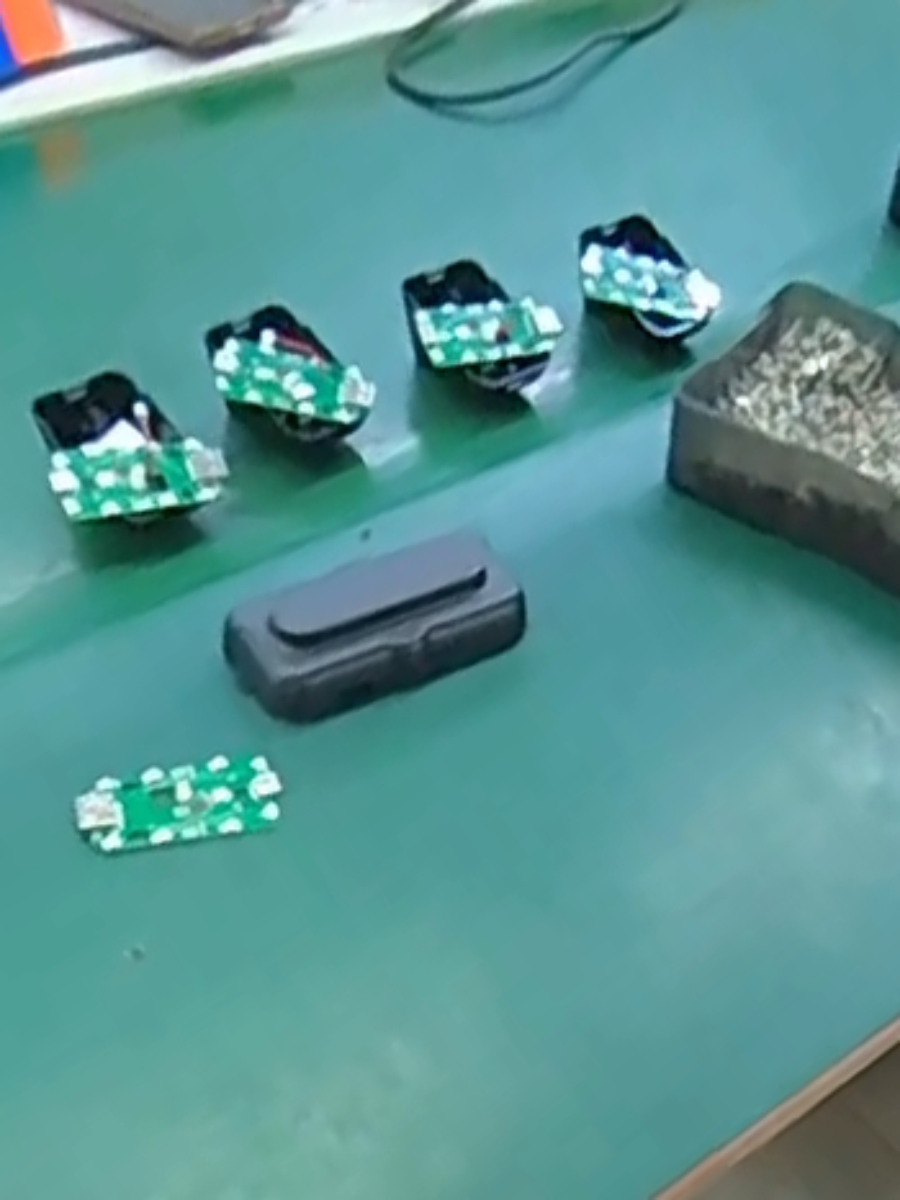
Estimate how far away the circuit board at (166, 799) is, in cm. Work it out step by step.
Edge pixels: (74, 820), (283, 785)
Actual size ≈ 7.1 cm
Size in the image = √((283 - 74)² + (820 - 785)²) = 212 px
Focal length ≈ 1500 px
Distance = focal length × actual size / size in the image = 1500 × 7.1 / 212 = 50.2 cm
